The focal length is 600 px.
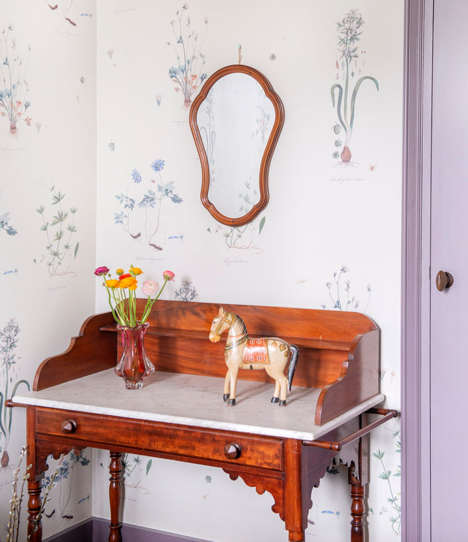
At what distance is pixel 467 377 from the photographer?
154 cm

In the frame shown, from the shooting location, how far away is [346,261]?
2.03m

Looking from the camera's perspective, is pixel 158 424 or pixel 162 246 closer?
pixel 158 424

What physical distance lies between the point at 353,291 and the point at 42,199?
45.7 inches

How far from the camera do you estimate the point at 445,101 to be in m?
1.67

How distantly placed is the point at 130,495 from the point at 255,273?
3.48 feet

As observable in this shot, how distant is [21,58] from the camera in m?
2.07

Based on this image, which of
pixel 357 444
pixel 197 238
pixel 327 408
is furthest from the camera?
pixel 197 238

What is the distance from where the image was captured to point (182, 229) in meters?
2.30

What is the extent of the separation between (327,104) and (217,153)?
435 mm

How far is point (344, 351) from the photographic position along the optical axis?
1.91 m

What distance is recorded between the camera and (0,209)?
200 centimetres

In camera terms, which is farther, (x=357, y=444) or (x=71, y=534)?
(x=71, y=534)

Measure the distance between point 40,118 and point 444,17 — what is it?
4.56 feet

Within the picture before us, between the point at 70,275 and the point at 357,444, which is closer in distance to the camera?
the point at 357,444

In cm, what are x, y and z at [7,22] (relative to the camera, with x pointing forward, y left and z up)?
(201, 76, 84)

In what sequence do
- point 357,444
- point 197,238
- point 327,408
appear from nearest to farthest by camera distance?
point 327,408 < point 357,444 < point 197,238

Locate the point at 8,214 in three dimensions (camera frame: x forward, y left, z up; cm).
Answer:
(203, 77, 19)

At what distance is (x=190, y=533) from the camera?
2.30m

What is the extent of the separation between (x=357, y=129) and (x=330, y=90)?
0.55 feet

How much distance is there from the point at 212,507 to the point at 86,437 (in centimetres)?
69

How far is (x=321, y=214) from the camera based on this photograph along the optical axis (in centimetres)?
206

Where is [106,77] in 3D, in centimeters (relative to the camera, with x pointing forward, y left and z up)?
(242, 52, 79)
